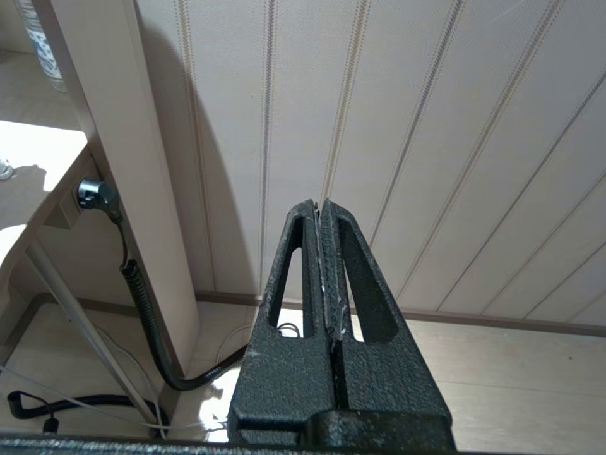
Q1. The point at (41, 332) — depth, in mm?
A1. That's 1120 mm.

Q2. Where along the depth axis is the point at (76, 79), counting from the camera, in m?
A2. Somewhere near 0.369 m.

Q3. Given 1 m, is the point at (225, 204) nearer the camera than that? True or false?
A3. True.

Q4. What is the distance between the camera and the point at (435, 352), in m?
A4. Around 1.180 m.

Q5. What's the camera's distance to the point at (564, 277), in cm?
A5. Approximately 90.4 cm.

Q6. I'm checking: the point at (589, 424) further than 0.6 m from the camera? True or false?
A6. True.

